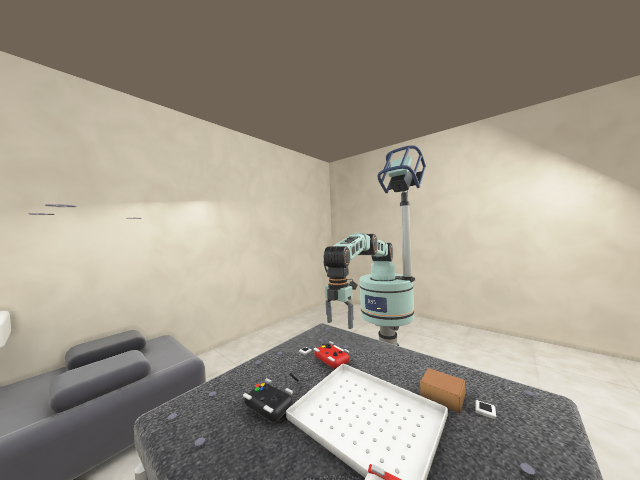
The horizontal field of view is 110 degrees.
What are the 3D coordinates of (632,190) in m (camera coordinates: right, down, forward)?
(2.969, -0.470, 2.156)

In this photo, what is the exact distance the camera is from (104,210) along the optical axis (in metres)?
1.993

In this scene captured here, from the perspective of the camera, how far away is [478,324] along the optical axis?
9.838 feet

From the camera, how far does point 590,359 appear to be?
224.8cm

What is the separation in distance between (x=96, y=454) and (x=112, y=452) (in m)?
0.081

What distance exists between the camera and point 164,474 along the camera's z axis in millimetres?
615

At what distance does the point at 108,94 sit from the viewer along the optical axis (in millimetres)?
2015

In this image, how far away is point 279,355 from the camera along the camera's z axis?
118.2 centimetres

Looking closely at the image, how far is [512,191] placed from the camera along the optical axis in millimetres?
2713

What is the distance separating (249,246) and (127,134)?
167.3 centimetres

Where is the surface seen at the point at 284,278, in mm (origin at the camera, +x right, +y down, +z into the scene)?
(-558, 605, 3567)

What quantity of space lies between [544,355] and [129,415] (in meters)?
3.641

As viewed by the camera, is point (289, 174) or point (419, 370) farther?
point (289, 174)

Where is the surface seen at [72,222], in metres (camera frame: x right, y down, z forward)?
(-2.015, -0.142, 1.847)

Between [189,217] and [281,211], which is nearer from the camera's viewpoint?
[189,217]

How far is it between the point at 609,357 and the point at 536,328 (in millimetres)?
549

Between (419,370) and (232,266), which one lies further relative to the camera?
(232,266)

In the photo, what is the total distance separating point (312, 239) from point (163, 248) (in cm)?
228.2

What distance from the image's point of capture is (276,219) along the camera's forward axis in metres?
3.449

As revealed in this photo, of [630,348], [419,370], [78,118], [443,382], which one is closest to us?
[443,382]

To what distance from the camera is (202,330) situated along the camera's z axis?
262.0cm

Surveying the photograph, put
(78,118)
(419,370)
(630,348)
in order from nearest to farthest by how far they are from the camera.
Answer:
(419,370), (78,118), (630,348)

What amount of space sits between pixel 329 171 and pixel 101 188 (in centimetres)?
336.0
